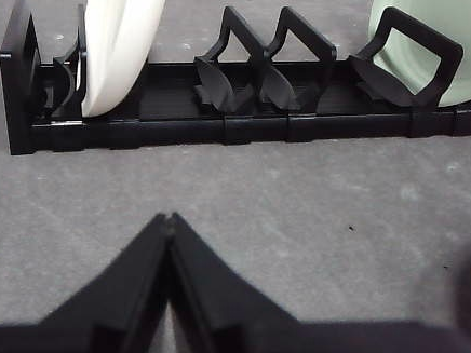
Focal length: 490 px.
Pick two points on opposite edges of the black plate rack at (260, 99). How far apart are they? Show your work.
Actual size ≈ 34.4 cm
Edges: (3, 77), (460, 59)
Apparent size = sqrt((460 - 3)^2 + (77 - 59)^2) = 457 px
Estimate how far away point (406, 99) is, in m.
0.42
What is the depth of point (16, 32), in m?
0.35
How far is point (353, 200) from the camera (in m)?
0.34
